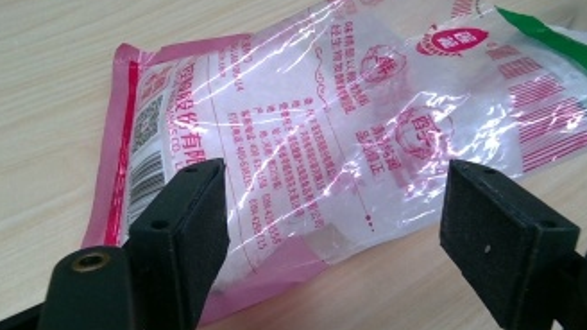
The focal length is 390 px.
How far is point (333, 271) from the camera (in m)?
0.169
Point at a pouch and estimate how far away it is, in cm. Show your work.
Location: (353, 124)
Opposite edges: (320, 2), (418, 228)
Apparent size = √((418 - 320)² + (228 - 2)²) = 246 px
Real size ≈ 9.8 cm
Depth = focal length · real size / apparent size = 390 · 9.8 / 246 = 15.5 cm
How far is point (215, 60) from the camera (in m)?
0.157
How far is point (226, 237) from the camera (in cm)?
10.2
